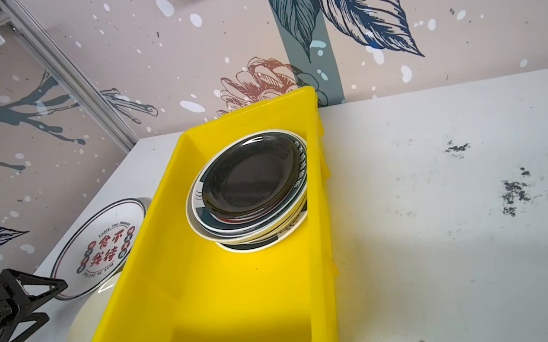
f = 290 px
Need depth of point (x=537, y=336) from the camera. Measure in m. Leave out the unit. 0.22
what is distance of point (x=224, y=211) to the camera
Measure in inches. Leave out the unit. 15
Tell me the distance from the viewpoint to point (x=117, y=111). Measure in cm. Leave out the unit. 83
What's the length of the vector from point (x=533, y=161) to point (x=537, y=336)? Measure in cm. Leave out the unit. 19
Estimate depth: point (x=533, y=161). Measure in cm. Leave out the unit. 32
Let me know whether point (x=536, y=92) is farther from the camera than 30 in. no
